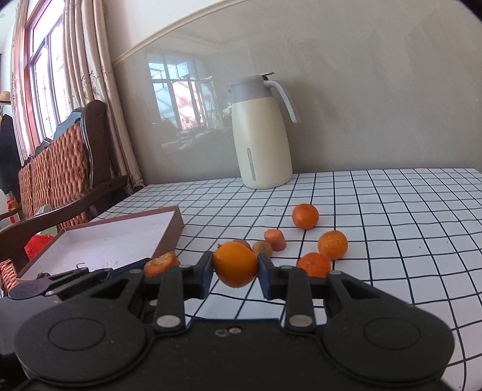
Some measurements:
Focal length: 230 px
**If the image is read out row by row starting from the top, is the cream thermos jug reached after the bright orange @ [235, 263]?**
no

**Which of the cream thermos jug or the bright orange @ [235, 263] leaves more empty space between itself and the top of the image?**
the bright orange

